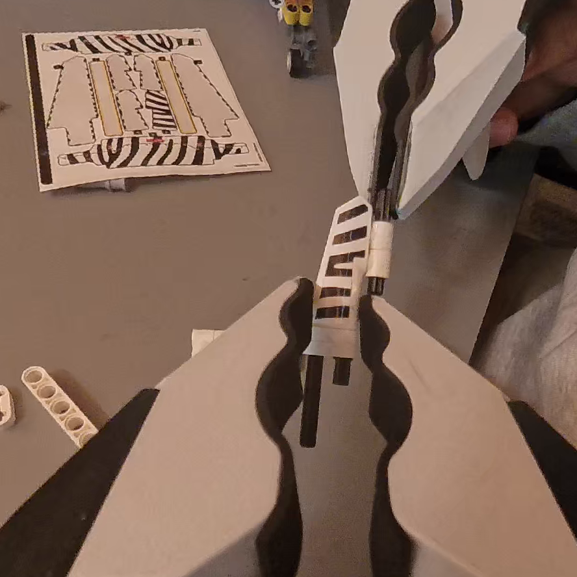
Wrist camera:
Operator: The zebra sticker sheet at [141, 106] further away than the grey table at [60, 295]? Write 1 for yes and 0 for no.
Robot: 1
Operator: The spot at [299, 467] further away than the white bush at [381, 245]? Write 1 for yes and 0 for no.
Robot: 1
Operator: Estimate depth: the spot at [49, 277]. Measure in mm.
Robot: around 224mm
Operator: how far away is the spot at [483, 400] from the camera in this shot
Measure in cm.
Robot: around 9cm
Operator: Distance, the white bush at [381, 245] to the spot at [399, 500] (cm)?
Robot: around 9cm
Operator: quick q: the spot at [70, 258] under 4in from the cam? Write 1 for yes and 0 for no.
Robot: 0
